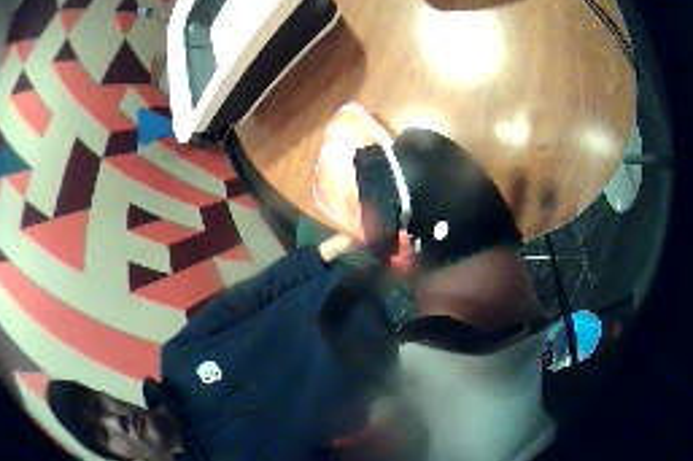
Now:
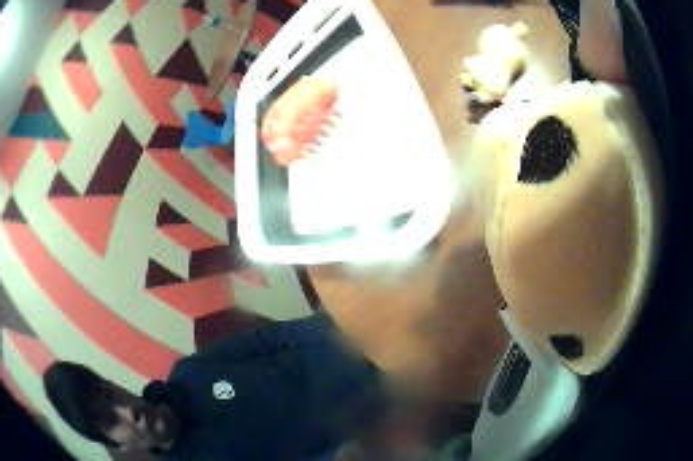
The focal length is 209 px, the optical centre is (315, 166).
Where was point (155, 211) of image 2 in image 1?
[124, 216]
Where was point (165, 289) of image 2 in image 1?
[150, 288]
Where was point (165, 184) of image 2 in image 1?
[129, 187]
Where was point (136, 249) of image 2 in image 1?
[113, 256]
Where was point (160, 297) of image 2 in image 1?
[146, 297]
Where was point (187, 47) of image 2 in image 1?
[125, 49]
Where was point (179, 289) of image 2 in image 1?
[164, 284]
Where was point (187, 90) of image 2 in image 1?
[132, 91]
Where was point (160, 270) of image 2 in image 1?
[141, 271]
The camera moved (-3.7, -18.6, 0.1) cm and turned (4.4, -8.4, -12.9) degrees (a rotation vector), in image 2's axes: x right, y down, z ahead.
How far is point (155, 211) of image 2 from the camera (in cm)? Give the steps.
Same point in image 1: (124, 216)
Lens distortion: too large to triangulate
Depth by eye: about 128.9 cm
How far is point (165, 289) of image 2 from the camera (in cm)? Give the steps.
Same point in image 1: (150, 288)
Lens distortion: too large to triangulate
Depth by eye: about 93.2 cm
